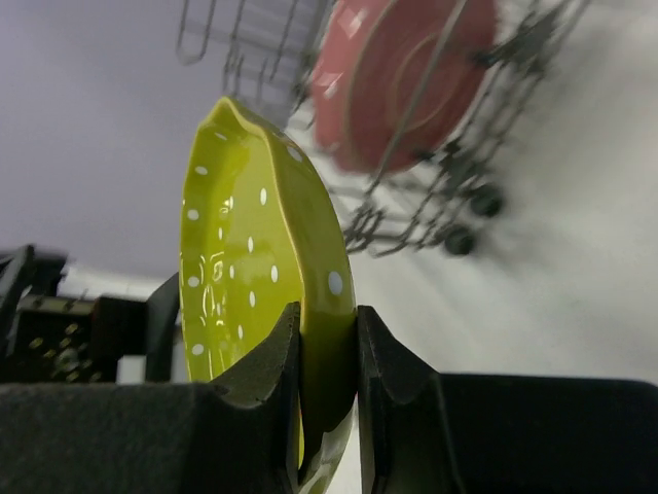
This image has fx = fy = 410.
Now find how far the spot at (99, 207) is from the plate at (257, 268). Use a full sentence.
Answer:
Going straight from the plate at (257, 268) to the spot at (99, 207) covers 74.8 centimeters.
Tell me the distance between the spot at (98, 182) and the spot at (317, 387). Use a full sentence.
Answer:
A straight line from the spot at (98, 182) to the spot at (317, 387) would be 83.1 centimeters long.
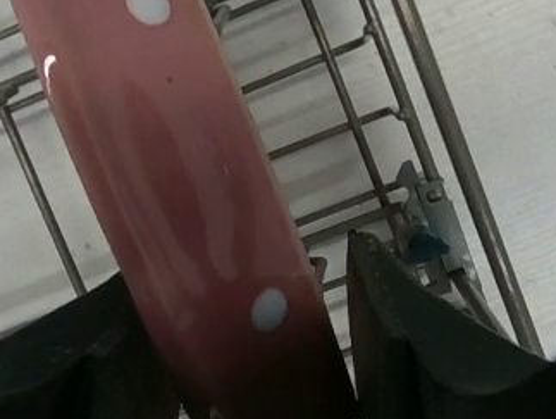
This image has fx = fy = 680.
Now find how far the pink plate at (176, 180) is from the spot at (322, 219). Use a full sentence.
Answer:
Going straight from the spot at (322, 219) to the pink plate at (176, 180) covers 20.9 centimeters.
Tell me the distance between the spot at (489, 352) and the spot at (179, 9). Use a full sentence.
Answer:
A straight line from the spot at (489, 352) to the spot at (179, 9) would be 6.1 centimeters long.
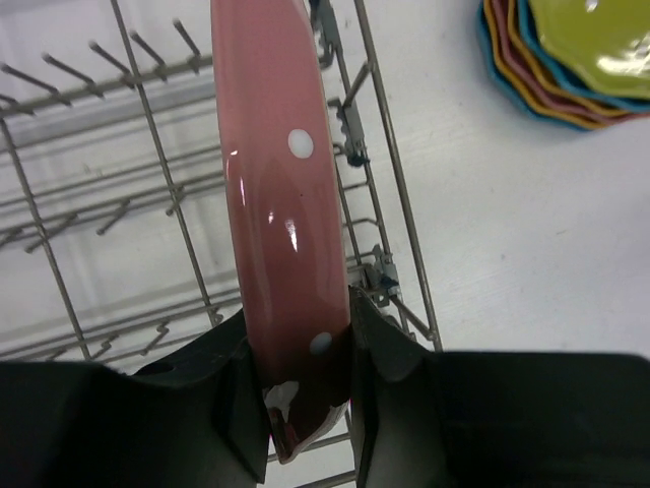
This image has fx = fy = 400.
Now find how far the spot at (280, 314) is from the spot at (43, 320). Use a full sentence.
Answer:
Going straight from the spot at (43, 320) to the spot at (280, 314) covers 35.1 centimeters.
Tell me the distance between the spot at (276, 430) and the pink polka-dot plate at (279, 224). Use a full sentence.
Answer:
A straight line from the spot at (276, 430) to the pink polka-dot plate at (279, 224) would be 5.6 centimeters long.
